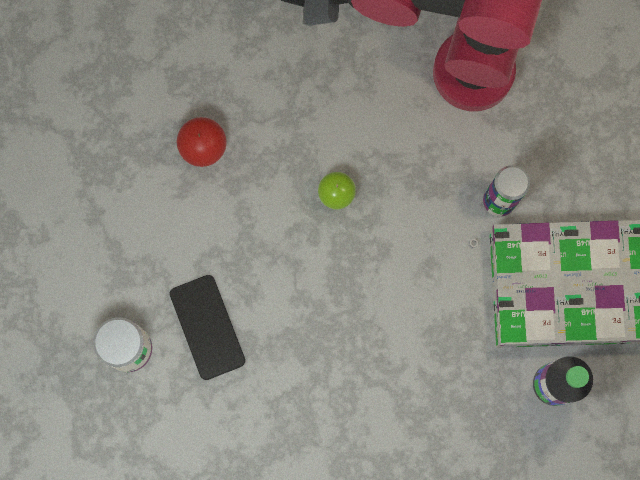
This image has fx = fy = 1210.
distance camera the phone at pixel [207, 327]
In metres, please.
approximately 1.89 m
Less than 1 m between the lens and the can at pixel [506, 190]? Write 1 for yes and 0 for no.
0
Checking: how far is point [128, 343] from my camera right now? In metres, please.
approximately 1.78 m
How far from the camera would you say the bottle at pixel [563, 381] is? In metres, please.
approximately 1.74 m
